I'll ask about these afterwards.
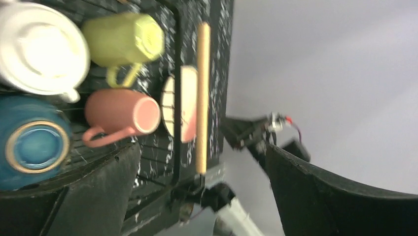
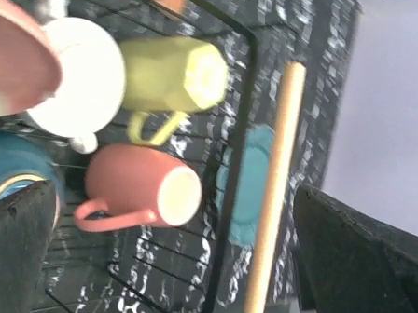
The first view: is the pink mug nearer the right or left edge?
Left

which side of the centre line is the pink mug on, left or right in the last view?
Left

